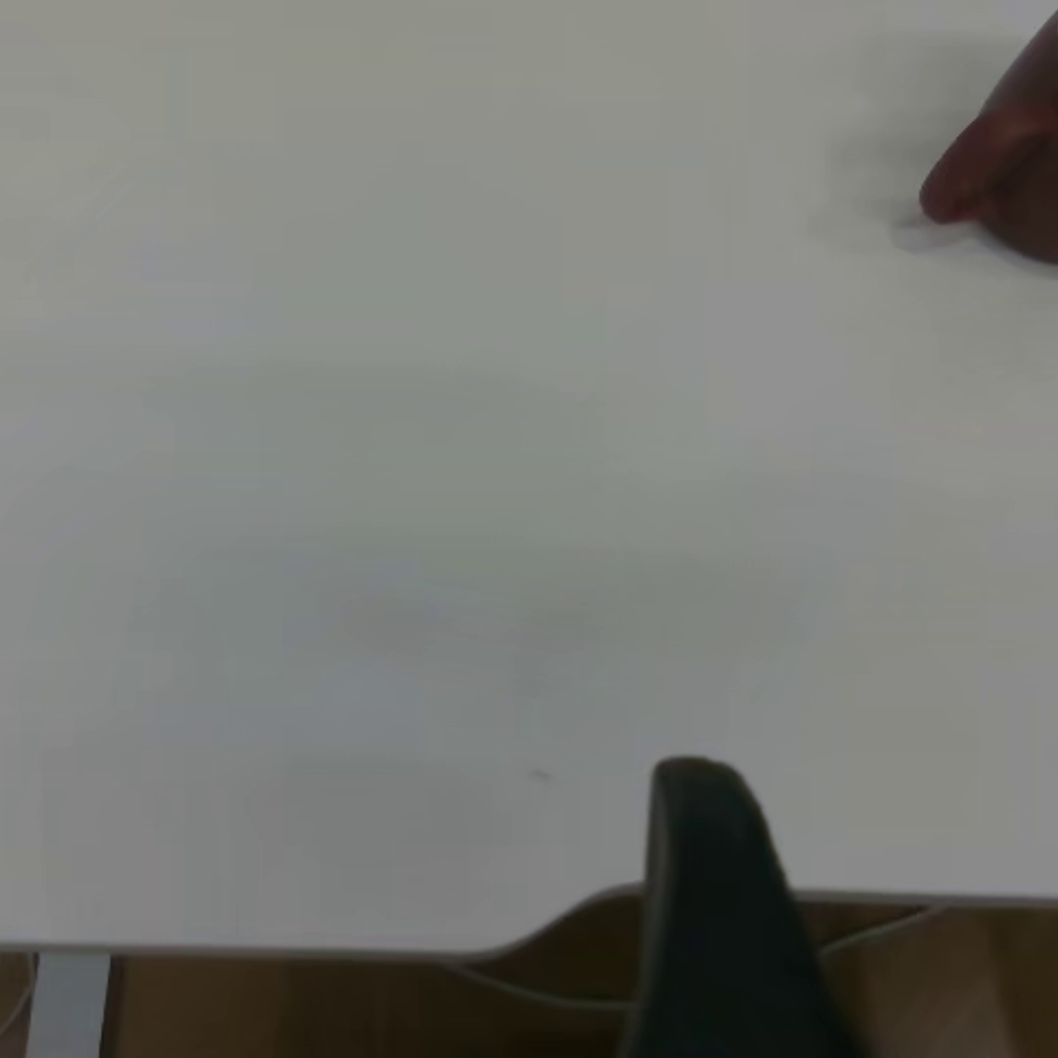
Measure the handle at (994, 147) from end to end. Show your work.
Physical size ≈ 6.0 cm
Edge pixels: (937, 221), (1028, 105)
Apparent size = √((1028 − 937)² + (221 − 105)²) = 147 px
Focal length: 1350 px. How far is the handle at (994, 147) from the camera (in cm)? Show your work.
Distance = focal length × physical size ÷ apparent size = 1350 × 6.0 ÷ 147 = 55.1 cm
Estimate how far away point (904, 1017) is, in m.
1.195
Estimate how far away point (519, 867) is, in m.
0.466
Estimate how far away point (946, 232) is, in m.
0.603
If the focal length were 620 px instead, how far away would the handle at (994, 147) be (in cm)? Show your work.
Distance = focal length × physical size ÷ apparent size = 620 × 6.0 ÷ 147 = 25.3 cm
